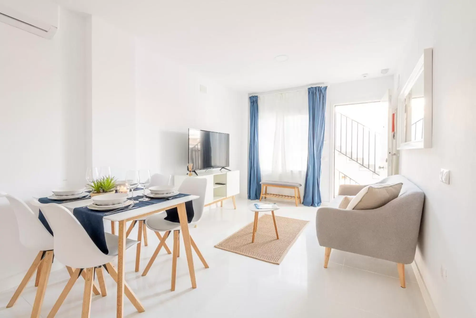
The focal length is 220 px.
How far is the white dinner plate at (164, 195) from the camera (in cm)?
190.3
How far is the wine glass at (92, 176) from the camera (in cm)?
200.8
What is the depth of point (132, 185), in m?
2.20
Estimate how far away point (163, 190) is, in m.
1.94
